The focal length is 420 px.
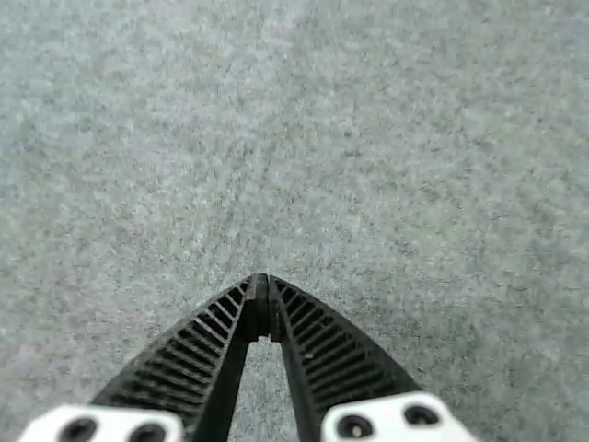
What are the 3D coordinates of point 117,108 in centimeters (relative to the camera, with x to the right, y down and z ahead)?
(-9.6, -6.3, 24.3)

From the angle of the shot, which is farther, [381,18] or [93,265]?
[381,18]

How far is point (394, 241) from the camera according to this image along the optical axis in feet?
0.675

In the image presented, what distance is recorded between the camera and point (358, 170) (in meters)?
0.220

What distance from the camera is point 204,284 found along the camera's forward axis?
0.201 meters

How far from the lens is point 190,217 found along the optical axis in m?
0.215

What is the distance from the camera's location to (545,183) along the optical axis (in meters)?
0.212

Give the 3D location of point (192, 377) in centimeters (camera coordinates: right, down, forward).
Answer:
(-1.9, 3.3, 8.7)

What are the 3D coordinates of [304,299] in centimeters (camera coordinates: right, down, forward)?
(0.6, 2.3, 11.7)

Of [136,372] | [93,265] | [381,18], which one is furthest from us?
[381,18]

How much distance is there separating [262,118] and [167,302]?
0.364 ft

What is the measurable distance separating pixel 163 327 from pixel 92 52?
17.8 centimetres

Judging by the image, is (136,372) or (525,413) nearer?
(136,372)

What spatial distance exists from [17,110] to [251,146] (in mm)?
143

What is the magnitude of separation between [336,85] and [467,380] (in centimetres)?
16.6

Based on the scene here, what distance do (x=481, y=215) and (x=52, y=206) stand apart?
0.723 feet

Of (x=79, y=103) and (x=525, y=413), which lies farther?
(x=79, y=103)

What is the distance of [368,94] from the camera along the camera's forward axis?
0.240 meters

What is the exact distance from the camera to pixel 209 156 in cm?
22.9

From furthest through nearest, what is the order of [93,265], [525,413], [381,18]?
[381,18], [93,265], [525,413]

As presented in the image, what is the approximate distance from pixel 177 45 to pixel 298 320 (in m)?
0.211

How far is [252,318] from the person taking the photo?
0.119 meters

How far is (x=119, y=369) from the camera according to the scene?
0.619 ft
